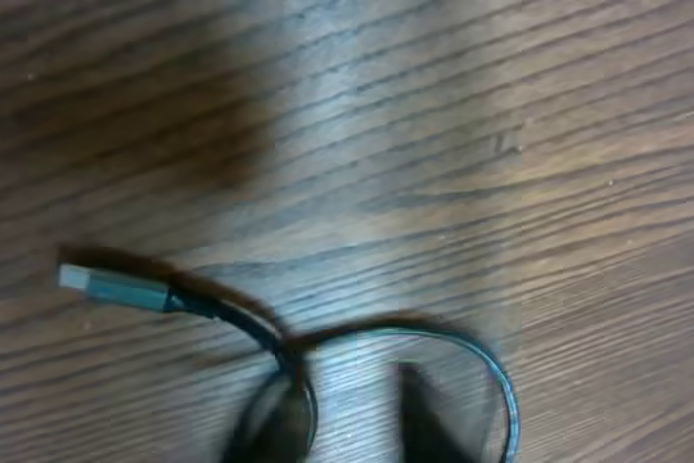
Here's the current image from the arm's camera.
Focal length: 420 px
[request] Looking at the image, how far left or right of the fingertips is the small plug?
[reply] 2.8 in left
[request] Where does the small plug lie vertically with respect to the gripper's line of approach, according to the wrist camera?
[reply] 0.2 in up
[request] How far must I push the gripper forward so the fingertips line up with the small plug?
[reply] 1.2 in
